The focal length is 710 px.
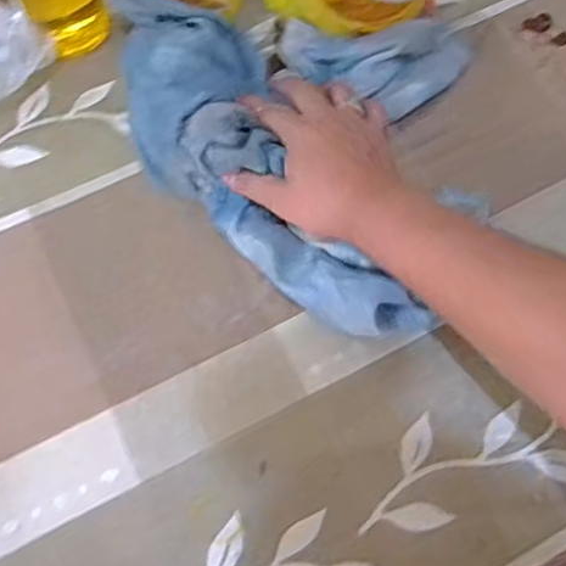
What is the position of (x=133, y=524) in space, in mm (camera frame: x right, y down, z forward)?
(-95, 153, 472)

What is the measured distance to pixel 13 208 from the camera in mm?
560

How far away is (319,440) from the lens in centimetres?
48.8

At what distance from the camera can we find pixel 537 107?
0.582 m

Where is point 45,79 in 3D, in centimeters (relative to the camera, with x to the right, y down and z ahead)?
(-20.1, -17.3, 59.4)

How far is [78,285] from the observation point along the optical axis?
1.736ft

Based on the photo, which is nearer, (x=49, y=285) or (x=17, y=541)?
(x=17, y=541)

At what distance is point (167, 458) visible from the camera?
1.591 ft

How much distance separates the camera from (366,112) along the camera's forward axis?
1.700 feet

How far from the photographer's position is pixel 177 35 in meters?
0.540

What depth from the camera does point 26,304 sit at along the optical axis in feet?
1.736

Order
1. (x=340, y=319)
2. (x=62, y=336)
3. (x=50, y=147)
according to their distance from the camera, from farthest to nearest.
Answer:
(x=50, y=147), (x=62, y=336), (x=340, y=319)

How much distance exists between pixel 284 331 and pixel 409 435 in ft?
0.363

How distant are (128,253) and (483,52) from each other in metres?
0.348

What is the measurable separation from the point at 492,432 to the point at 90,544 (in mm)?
270

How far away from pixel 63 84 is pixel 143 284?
199 millimetres

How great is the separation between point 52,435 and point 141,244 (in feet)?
0.478

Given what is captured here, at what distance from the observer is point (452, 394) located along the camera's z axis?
0.492m

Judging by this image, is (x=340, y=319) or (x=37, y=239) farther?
(x=37, y=239)

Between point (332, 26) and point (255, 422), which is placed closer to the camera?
point (255, 422)

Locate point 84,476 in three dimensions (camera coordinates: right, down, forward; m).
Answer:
(-0.131, 0.127, 0.488)

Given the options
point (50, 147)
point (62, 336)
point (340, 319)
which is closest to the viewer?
point (340, 319)

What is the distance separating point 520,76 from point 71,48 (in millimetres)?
393
